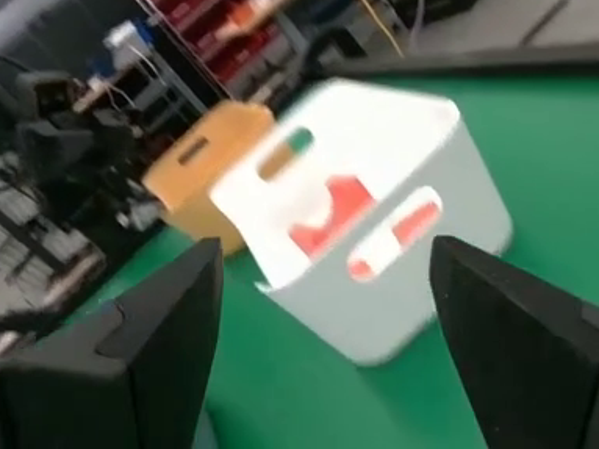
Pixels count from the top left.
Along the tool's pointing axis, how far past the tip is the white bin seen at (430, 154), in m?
approx. 0.131 m
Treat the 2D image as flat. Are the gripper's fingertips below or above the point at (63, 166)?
below
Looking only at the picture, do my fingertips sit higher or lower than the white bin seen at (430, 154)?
lower
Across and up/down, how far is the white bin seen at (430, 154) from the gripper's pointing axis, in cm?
6.3 cm to the right / 2.1 cm down
